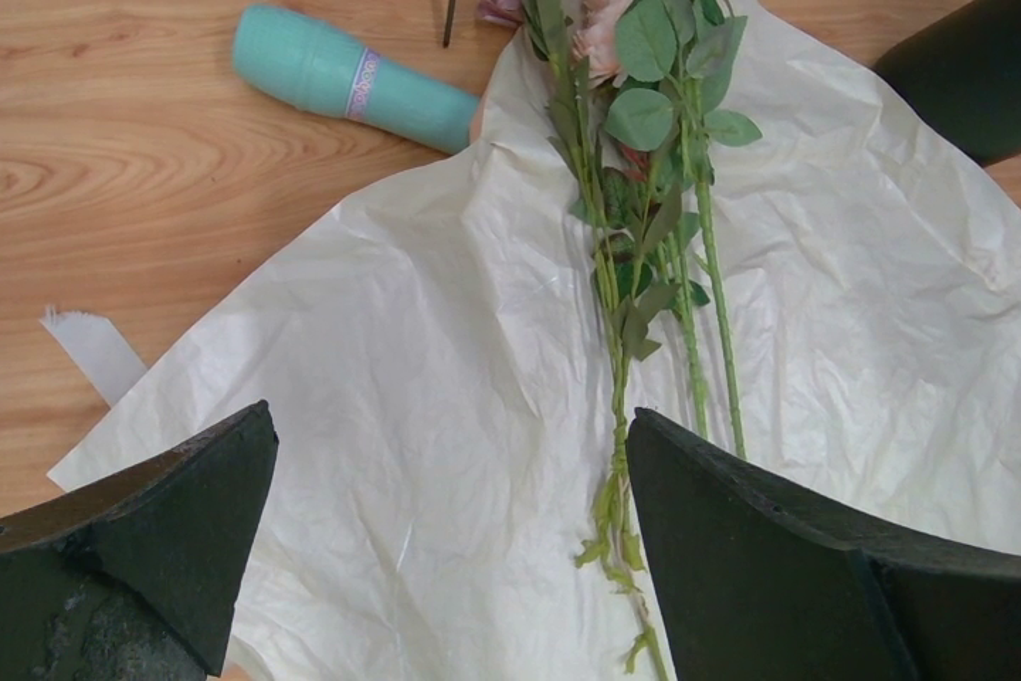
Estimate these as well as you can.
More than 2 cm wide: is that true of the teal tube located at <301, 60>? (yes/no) yes
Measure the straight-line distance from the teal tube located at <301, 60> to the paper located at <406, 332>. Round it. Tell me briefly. Close to 15 cm.
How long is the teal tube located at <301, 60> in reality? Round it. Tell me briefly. About 12 cm, I think.
